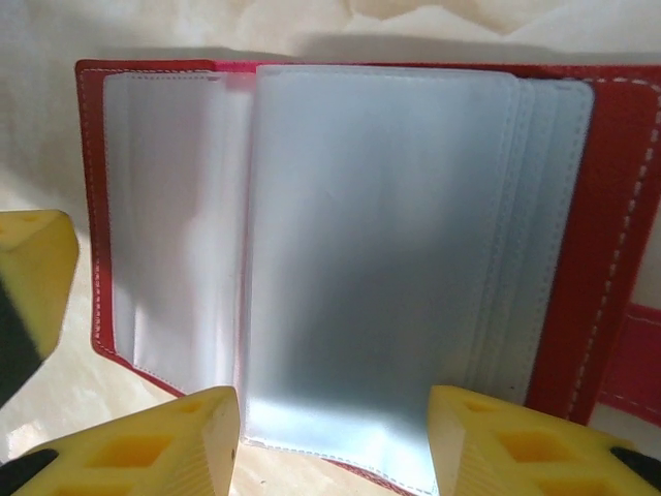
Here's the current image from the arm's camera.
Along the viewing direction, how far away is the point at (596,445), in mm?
64 millimetres.
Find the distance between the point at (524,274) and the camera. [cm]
8.2 centimetres.
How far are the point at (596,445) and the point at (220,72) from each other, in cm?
11.3 centimetres.
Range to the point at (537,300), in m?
0.082 metres.
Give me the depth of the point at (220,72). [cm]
10.6 centimetres.
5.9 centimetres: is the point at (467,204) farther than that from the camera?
Yes.
